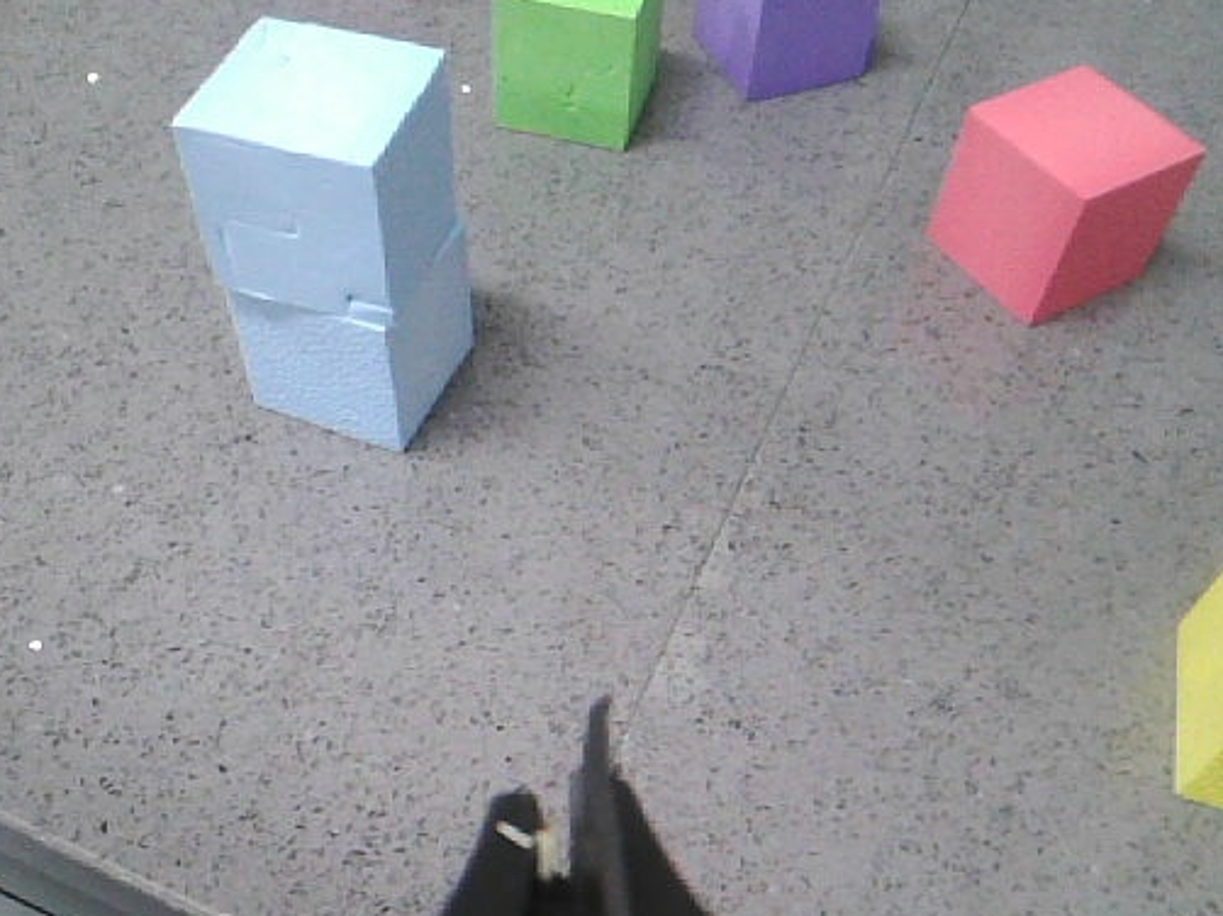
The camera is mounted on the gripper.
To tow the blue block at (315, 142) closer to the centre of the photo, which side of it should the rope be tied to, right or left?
right
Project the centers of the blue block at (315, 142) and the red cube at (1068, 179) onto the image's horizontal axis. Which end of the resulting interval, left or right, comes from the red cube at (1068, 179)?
right
